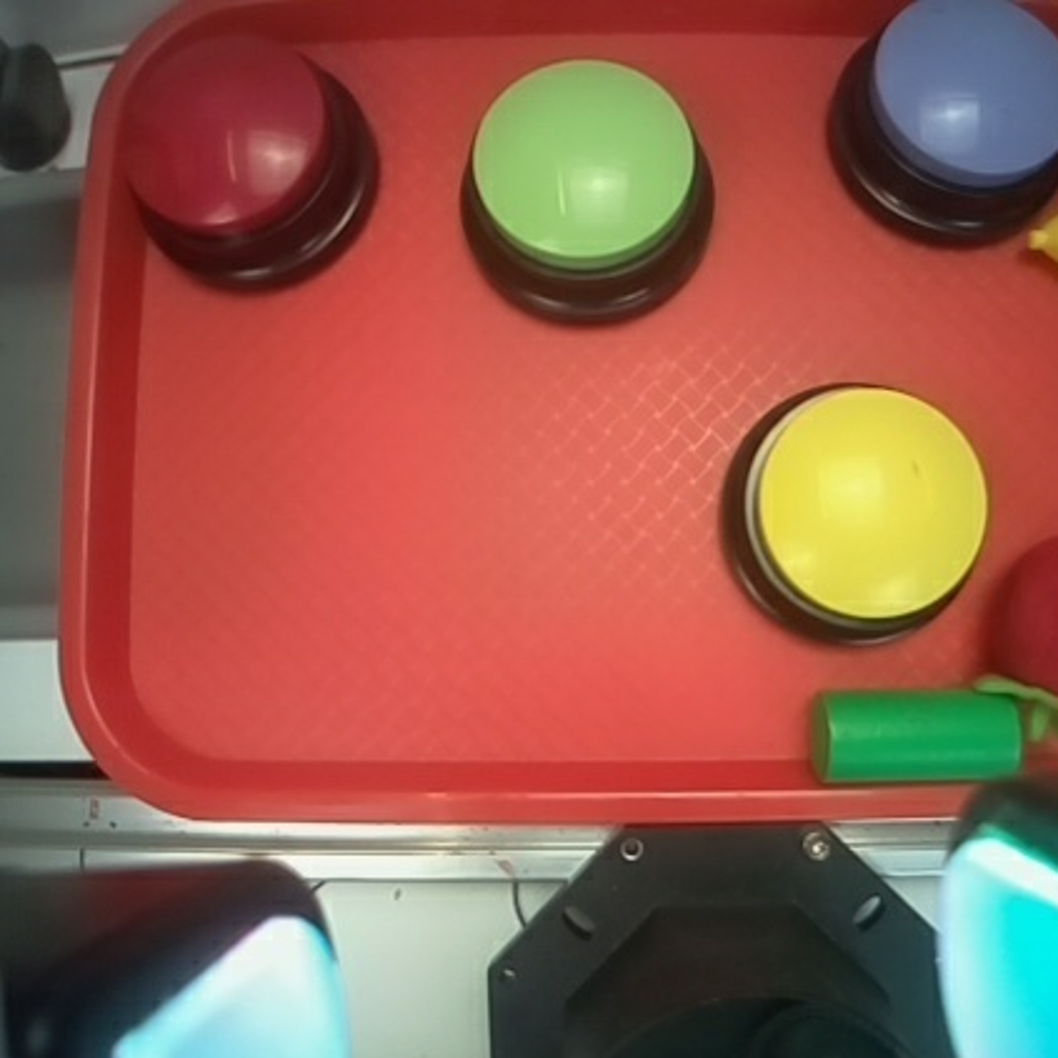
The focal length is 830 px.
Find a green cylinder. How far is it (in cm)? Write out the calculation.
Location: (919, 731)
Edges: (811, 736), (1019, 736)
Span in the image = 1019 - 811 = 208 px
True span ≈ 6.4 cm
Depth = focal length × true span / span in the image = 830 × 6.4 / 208 = 25.5 cm
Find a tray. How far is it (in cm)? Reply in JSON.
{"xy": [391, 626], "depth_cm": 27.8}
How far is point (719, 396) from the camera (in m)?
0.29
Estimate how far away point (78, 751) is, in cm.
27.4
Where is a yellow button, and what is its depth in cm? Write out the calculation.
Location: (866, 493)
Edges: (762, 450), (974, 556)
Span in the image = √((974 - 762)² + (556 - 450)²) = 237 px
True span ≈ 7.2 cm
Depth = focal length × true span / span in the image = 830 × 7.2 / 237 = 25.2 cm
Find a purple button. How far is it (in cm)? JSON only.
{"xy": [971, 86], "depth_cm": 25.4}
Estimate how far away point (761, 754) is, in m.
0.28
